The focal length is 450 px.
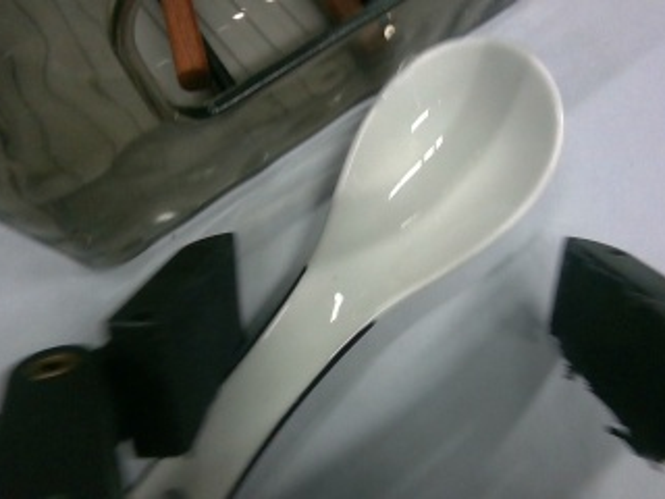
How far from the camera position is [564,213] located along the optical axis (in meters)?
0.111

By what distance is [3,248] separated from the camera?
0.111 m

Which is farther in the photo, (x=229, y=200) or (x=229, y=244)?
(x=229, y=200)

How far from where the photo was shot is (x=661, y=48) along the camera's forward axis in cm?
12.7

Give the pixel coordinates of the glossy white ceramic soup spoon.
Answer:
(435, 177)

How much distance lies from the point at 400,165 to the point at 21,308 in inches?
3.59

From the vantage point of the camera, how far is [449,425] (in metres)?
0.096

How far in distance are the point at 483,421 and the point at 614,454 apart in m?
0.029

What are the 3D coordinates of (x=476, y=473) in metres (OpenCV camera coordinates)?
(0.031, 0.047, 0.094)

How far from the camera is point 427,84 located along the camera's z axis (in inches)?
4.13

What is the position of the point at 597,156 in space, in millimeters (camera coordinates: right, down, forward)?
(71, -25, 116)

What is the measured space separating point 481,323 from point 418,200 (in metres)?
0.033

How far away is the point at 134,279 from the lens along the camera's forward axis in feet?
0.351

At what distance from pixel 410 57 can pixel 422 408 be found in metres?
0.085

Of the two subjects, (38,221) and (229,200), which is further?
(229,200)

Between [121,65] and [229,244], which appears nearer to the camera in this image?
[121,65]

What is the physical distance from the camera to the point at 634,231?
0.109 meters

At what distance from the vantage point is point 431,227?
95 millimetres
